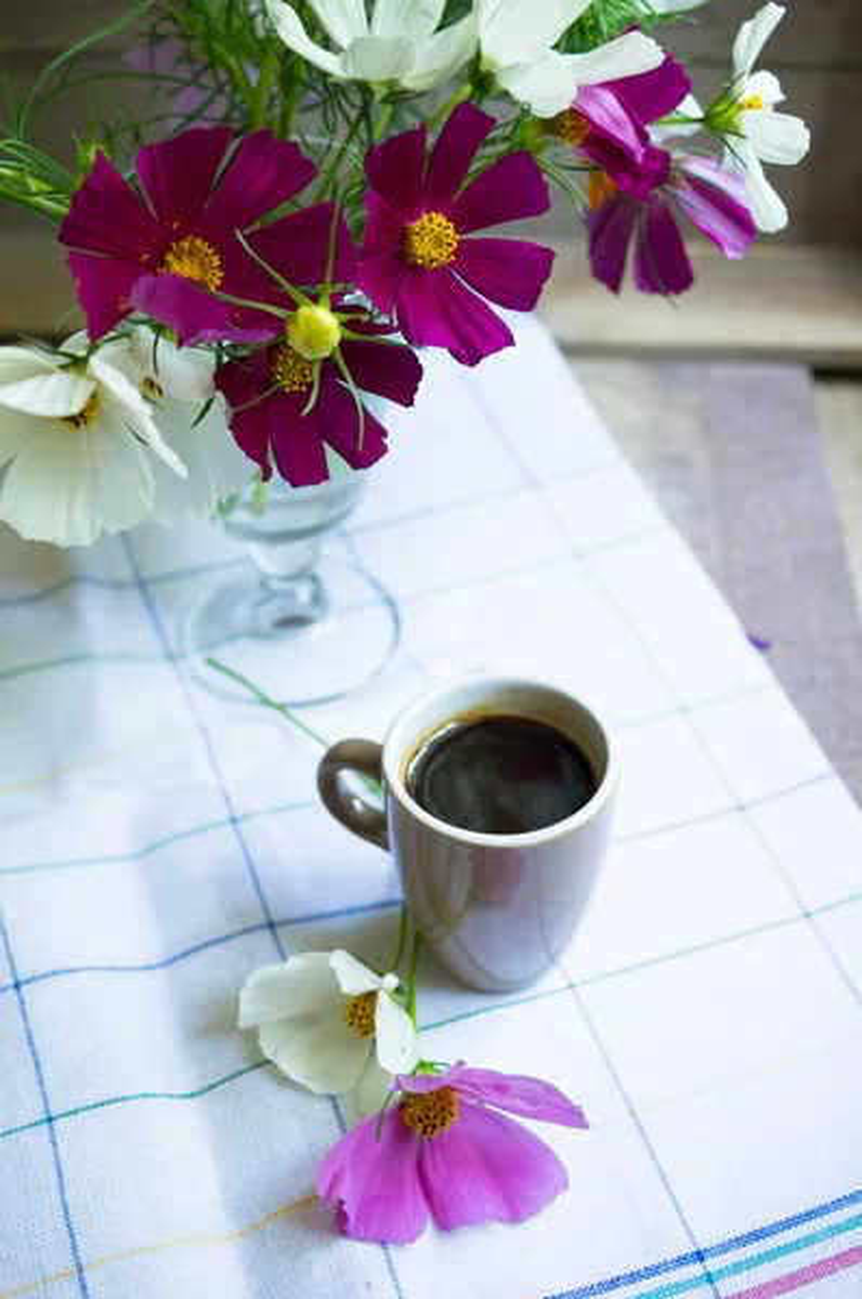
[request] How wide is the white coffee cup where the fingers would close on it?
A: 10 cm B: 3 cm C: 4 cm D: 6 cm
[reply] D: 6 cm
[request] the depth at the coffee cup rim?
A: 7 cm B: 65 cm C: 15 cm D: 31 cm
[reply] B: 65 cm
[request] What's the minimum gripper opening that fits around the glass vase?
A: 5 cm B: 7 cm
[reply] B: 7 cm
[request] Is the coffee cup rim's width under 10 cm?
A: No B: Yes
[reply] B: Yes
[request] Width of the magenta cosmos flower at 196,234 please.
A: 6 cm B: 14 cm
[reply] A: 6 cm
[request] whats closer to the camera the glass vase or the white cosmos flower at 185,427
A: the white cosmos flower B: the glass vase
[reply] A: the white cosmos flower
